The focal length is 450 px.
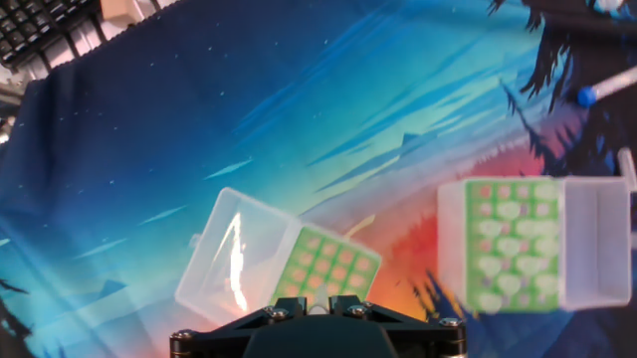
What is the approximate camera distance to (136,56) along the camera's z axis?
57.9 cm

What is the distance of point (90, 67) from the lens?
0.580 meters

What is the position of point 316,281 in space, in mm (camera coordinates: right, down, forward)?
(-6, 93, 434)

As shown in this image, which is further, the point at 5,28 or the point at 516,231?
the point at 5,28

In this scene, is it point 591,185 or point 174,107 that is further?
point 174,107

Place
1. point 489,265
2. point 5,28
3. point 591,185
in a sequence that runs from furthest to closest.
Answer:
1. point 5,28
2. point 591,185
3. point 489,265

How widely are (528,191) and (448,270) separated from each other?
0.132 m

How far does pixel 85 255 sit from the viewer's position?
573 mm

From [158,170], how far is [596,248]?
531 mm

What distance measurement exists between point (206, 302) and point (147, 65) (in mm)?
313

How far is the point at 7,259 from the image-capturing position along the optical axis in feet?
1.872

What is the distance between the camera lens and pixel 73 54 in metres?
0.582

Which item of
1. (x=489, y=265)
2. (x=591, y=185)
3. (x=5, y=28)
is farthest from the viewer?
(x=5, y=28)

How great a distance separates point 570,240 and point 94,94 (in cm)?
61.0

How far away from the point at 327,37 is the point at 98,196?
14.03 inches

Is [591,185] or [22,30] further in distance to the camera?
[22,30]

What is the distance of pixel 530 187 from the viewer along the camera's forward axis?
43.1cm

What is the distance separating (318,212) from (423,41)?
254 mm

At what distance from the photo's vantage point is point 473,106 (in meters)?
0.568

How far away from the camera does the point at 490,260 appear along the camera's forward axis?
42.5 cm

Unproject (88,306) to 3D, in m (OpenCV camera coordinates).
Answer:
(-0.296, 0.153, 0.570)

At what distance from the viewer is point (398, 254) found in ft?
1.858

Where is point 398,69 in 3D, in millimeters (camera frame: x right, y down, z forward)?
(96, -148, 571)
